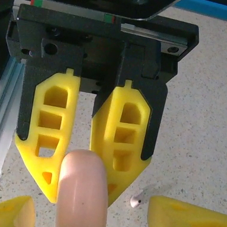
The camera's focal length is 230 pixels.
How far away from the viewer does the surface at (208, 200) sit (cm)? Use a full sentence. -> The distance between the lens and the surface at (208, 200) is 38.2 centimetres.
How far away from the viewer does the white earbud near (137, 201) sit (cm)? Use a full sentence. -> The distance between the lens and the white earbud near (137, 201) is 34.6 centimetres.
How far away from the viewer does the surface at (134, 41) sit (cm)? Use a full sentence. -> The distance between the lens and the surface at (134, 41) is 11.4 centimetres.
